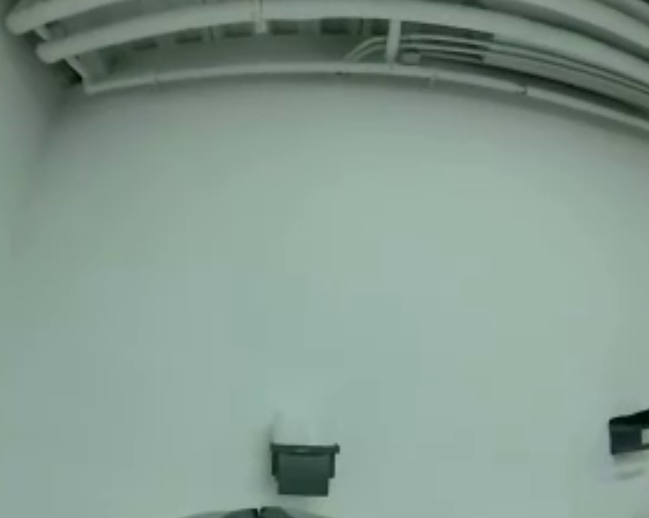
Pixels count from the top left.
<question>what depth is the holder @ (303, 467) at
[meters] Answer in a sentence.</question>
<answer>The distance from the camera to the holder @ (303, 467) comes out to 0.891 m.</answer>
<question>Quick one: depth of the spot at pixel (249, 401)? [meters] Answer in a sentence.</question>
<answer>The z-distance from the camera to the spot at pixel (249, 401) is 1.034 m.</answer>
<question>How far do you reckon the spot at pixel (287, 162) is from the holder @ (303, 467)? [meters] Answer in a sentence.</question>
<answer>Taking depth into account, the spot at pixel (287, 162) and the holder @ (303, 467) are 1.139 m apart.</answer>
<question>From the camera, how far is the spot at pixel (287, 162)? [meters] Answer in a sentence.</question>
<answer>The camera is separated from the spot at pixel (287, 162) by 1.458 m.</answer>
